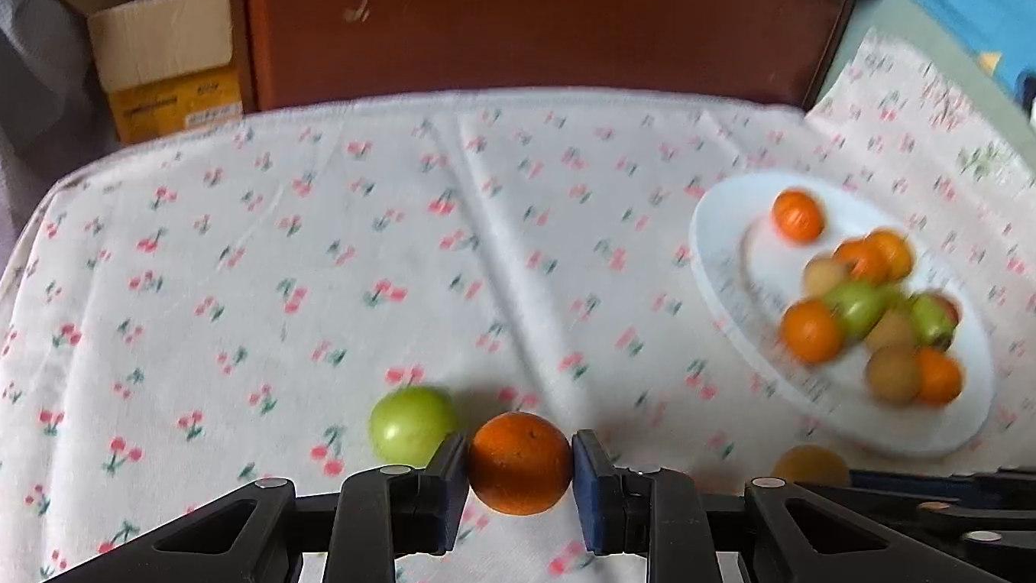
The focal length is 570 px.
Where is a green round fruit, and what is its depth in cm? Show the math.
Location: (412, 424)
Edge pixels: (367, 426), (458, 426)
Apparent span = 458 - 367 = 91 px
Physical span ≈ 3.0 cm
Distance from the camera = focal length · physical span / apparent span = 570 · 3.0 / 91 = 18.8 cm
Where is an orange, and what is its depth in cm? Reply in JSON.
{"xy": [519, 471], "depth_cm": 13.9}
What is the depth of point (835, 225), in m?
0.33
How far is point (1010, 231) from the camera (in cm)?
28.6
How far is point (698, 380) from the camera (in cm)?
23.5
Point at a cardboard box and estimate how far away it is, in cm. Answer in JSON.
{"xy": [166, 56], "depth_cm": 35.2}
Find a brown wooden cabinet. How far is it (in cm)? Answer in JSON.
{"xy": [524, 8], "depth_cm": 31.2}
